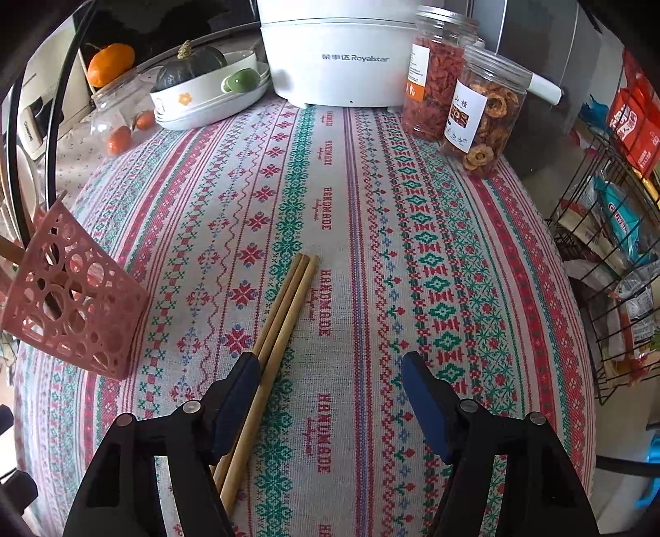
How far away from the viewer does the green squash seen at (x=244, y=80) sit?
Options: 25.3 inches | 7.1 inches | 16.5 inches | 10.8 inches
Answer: 7.1 inches
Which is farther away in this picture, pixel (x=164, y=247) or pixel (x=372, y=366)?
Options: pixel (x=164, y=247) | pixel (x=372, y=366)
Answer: pixel (x=164, y=247)
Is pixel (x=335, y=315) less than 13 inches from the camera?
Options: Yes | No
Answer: Yes
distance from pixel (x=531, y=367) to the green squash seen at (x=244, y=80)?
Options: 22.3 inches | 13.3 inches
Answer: 13.3 inches
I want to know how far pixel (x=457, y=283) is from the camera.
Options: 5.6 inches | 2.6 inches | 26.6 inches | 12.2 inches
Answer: 5.6 inches
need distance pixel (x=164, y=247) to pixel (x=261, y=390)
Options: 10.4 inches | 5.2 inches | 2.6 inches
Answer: 5.2 inches
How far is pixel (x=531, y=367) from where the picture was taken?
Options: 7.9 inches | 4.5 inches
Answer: 4.5 inches
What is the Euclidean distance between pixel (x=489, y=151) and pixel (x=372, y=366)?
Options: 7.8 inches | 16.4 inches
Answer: 7.8 inches
